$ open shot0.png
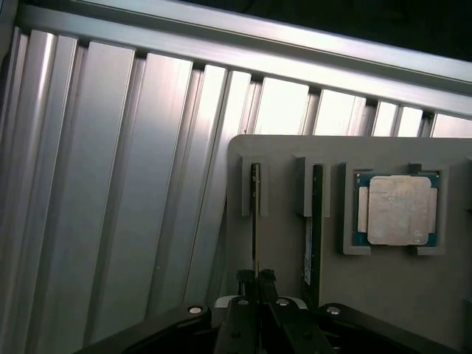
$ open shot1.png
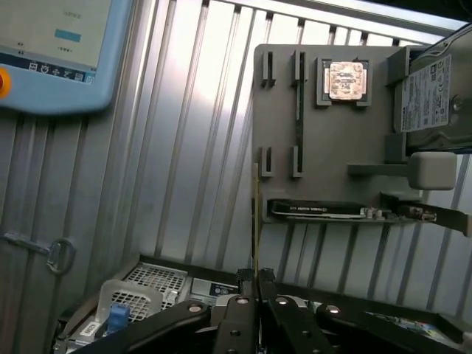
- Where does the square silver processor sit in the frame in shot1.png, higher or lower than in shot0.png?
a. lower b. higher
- b
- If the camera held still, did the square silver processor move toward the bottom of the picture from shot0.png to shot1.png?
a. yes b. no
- b
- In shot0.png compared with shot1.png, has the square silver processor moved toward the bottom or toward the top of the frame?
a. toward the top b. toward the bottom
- b
